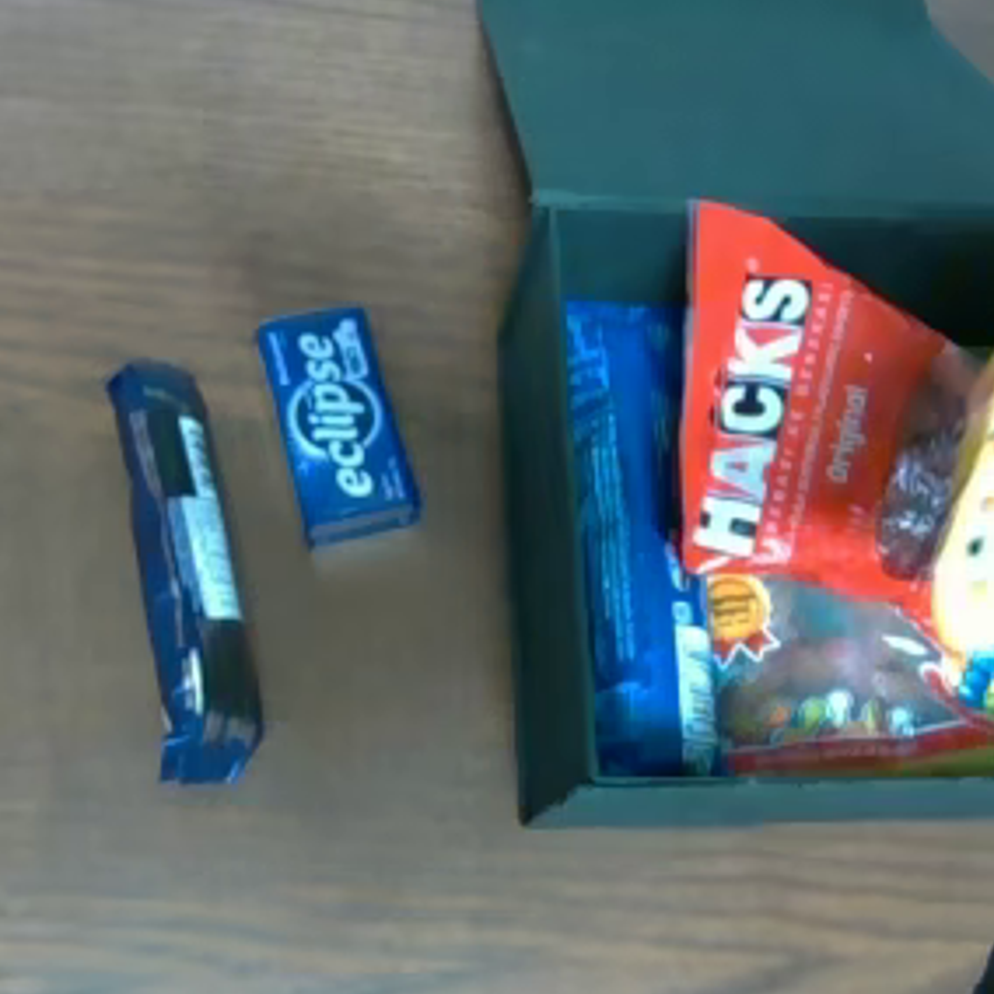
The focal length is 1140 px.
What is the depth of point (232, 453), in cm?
39.7
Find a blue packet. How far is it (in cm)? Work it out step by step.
Pixel: (190, 589)
Opposite edges: (159, 365), (216, 778)
Apparent size = √((216 − 159)² + (778 − 365)²) = 417 px
True size ≈ 13.8 cm
Depth = focal length × true size / apparent size = 1140 × 13.8 / 417 = 37.7 cm
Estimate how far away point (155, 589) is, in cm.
35.5
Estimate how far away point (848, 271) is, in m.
0.37
